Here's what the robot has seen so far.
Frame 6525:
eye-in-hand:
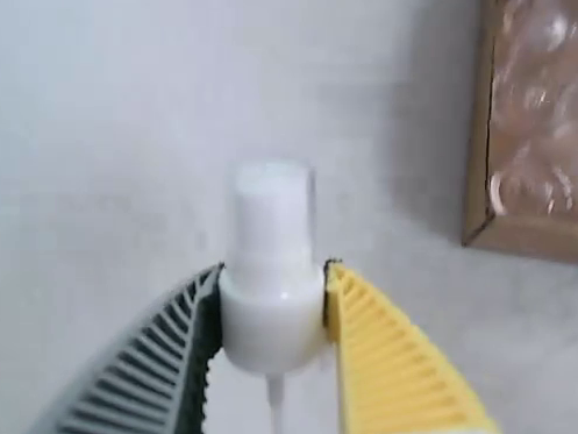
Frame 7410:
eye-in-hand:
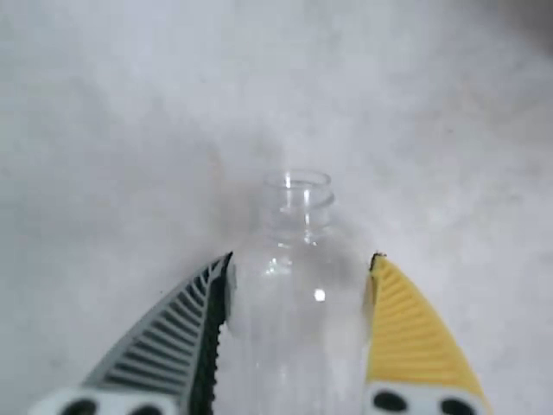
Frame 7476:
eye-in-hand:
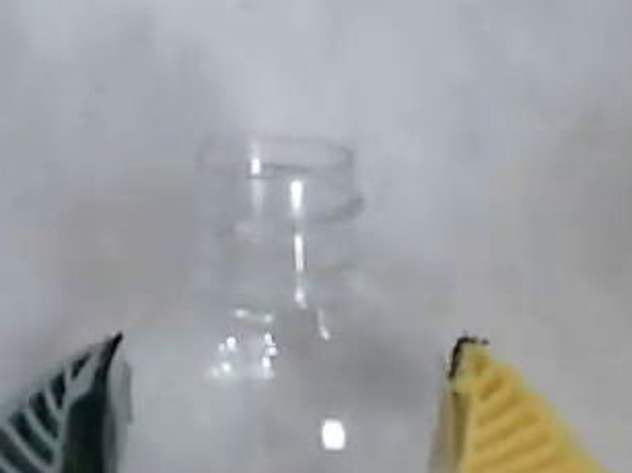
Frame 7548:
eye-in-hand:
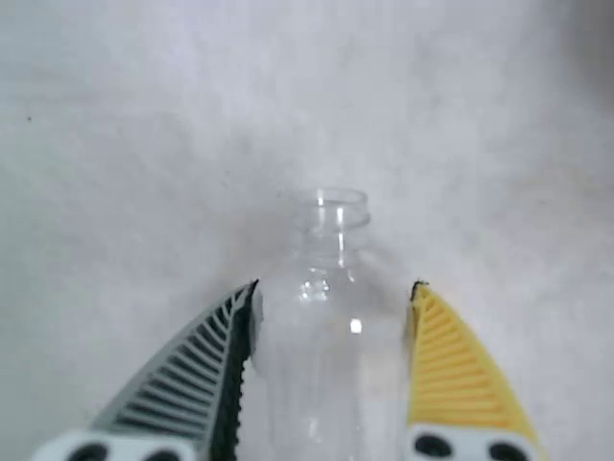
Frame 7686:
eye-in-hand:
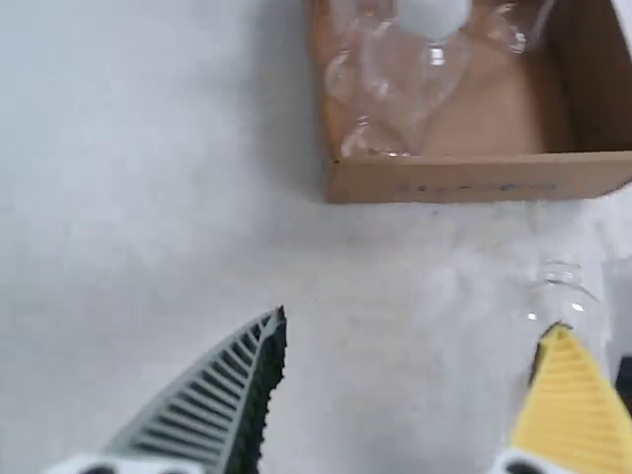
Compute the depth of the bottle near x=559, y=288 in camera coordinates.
Around 228 mm.
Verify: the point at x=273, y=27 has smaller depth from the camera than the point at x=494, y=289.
Nope.
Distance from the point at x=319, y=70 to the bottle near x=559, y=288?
Around 170 mm.
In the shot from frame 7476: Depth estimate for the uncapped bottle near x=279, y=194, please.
Around 131 mm.
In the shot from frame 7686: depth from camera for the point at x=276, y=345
Around 114 mm.
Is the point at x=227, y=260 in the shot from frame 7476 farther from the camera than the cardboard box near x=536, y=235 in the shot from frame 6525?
Nope.
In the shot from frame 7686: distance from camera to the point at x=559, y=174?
Around 216 mm.
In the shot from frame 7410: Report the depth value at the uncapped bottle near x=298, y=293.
Around 126 mm.
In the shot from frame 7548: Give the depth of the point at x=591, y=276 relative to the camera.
Around 132 mm.
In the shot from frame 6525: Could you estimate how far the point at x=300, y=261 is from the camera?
Around 117 mm.
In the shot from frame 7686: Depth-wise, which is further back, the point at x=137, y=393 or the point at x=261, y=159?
The point at x=261, y=159.
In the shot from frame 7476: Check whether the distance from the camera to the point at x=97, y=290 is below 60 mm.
Nope.
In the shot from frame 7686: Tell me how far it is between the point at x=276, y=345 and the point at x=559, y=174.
Around 174 mm.
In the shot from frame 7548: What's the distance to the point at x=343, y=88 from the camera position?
Around 126 mm.
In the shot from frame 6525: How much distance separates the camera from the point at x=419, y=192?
Around 251 mm.
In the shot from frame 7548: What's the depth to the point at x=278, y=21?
Around 124 mm.
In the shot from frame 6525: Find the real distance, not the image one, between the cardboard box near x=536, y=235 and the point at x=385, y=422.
Around 159 mm.
